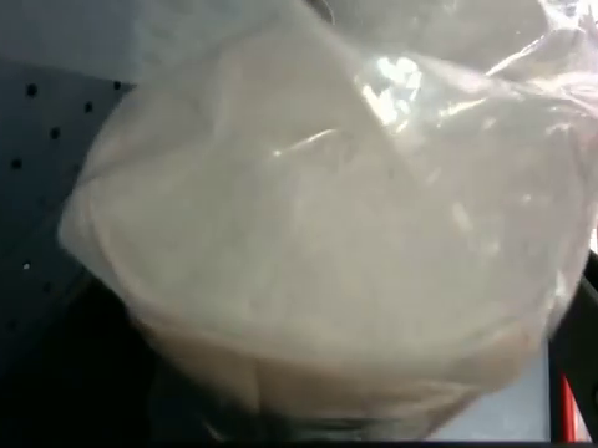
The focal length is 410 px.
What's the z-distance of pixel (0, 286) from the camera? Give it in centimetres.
22.0 centimetres
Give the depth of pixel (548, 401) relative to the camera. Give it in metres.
0.212 metres
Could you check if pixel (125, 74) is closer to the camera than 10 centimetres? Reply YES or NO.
NO
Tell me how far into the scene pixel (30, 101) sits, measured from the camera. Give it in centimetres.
21.3 centimetres
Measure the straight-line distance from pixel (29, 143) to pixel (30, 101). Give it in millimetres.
21 millimetres
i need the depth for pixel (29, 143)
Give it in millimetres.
218 millimetres
